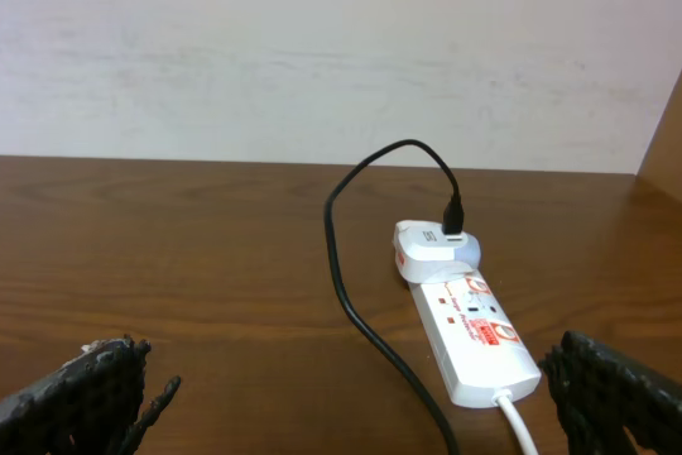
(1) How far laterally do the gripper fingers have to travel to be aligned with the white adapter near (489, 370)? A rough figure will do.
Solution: I'd say 10 centimeters right.
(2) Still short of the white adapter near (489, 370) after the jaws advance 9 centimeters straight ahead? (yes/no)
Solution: Yes.
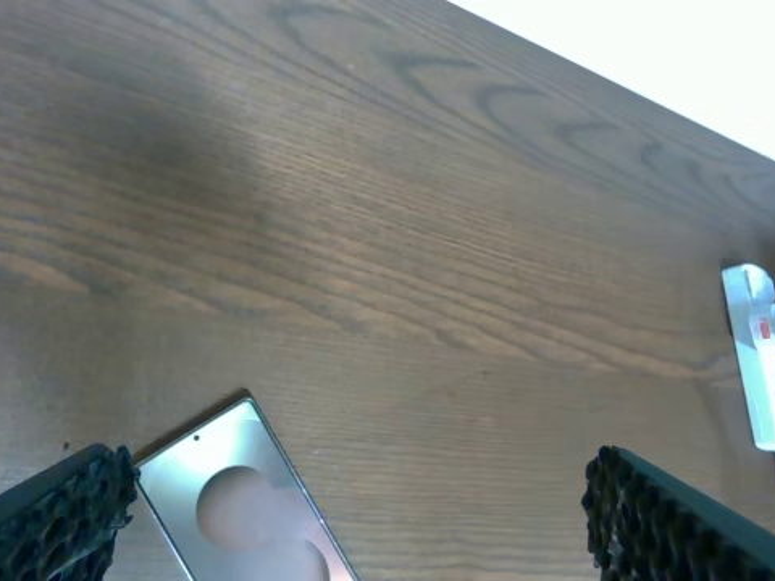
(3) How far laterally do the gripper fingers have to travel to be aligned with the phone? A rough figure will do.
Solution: I'd say 8 centimeters left.
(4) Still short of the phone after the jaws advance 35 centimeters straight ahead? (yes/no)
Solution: No.
